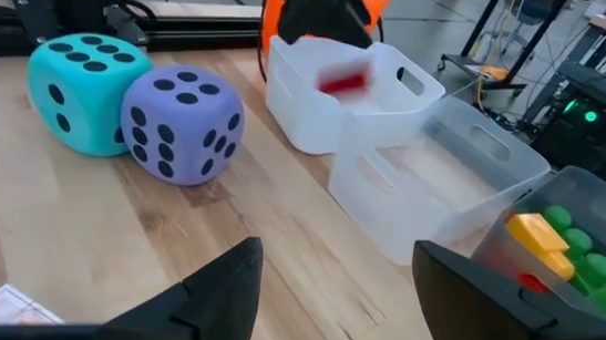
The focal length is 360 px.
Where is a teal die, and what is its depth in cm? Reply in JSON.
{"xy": [86, 67], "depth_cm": 28.5}
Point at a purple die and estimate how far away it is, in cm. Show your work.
Location: (183, 120)
Edges: (125, 95), (234, 150)
Apparent size = sqrt((234 - 125)**2 + (150 - 95)**2) = 122 px
Real size ~ 10.3 cm
Depth = focal length * real size / apparent size = 360 * 10.3 / 122 = 30.4 cm
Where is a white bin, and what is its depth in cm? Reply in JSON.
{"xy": [427, 179], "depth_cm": 43.6}
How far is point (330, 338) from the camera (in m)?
0.259
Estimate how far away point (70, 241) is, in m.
0.261
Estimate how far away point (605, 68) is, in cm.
265.7
